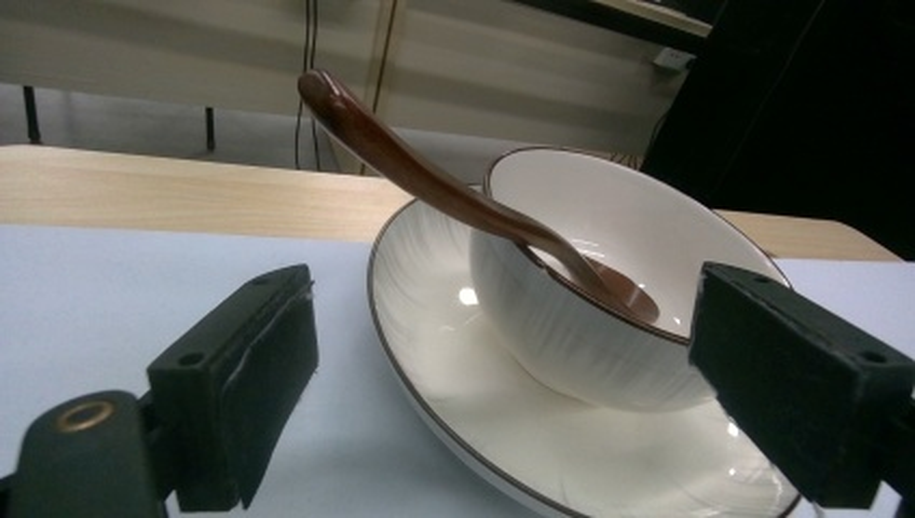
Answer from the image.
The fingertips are 7cm off the work surface.
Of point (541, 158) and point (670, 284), point (541, 158) is higher.
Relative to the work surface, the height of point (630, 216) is 6cm.
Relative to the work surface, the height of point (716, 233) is 7cm.
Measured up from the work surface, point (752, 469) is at 2cm.
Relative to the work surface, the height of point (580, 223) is 5cm.
